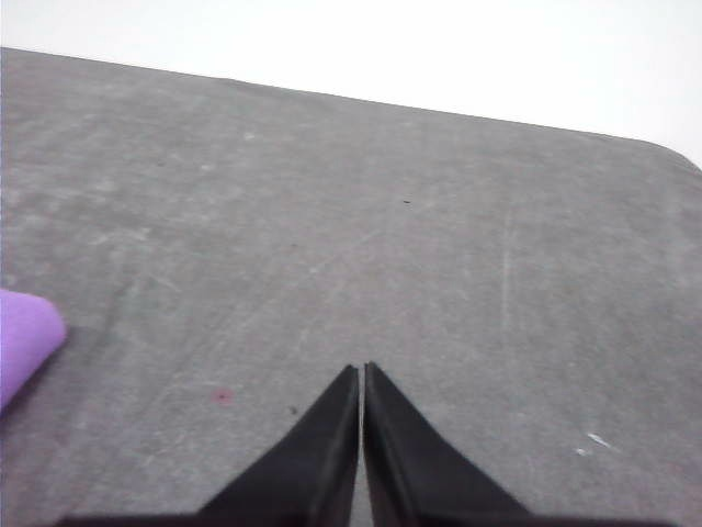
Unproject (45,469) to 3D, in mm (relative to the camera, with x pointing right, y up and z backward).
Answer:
(-130, -86, -206)

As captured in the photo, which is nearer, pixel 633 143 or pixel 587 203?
pixel 587 203

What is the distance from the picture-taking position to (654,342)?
0.327m

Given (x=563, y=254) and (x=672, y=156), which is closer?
(x=563, y=254)

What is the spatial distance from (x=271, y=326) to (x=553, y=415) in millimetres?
164

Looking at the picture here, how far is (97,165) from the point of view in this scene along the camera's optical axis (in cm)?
43.3

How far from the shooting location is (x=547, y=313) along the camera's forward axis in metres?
0.338

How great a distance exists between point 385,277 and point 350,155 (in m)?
0.214

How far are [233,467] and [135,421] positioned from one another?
5.2cm

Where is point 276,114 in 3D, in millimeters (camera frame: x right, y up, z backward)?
(-100, 176, -593)

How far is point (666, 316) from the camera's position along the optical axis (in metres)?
0.351

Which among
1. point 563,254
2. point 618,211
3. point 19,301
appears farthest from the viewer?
point 618,211

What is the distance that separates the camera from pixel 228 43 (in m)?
0.657

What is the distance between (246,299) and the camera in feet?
1.021

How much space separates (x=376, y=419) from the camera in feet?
0.315

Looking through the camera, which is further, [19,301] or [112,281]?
[112,281]

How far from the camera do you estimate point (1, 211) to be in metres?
0.357

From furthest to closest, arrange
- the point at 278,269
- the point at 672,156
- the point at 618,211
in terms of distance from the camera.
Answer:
the point at 672,156, the point at 618,211, the point at 278,269

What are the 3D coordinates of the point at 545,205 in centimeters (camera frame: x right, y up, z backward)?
(17.7, 5.4, -47.7)

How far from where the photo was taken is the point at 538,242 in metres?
0.417

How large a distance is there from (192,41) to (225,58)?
4.6 cm

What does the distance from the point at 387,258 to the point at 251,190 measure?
0.468ft

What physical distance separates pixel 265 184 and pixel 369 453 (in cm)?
36.5
